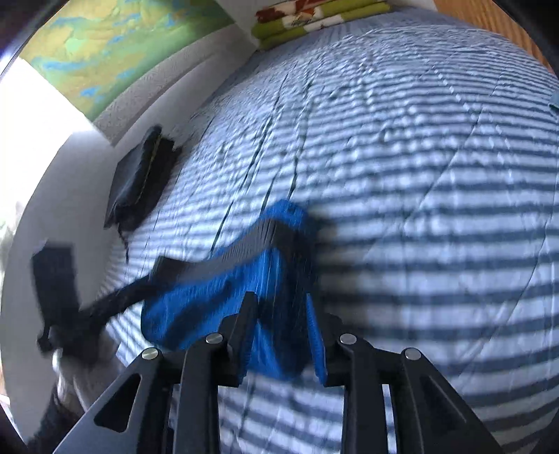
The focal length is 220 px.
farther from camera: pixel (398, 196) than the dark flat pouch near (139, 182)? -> no
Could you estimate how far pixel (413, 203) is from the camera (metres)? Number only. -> 0.136
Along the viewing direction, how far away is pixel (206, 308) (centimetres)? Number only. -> 16.6
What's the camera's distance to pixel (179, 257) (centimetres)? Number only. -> 28.0
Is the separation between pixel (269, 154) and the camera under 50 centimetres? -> yes
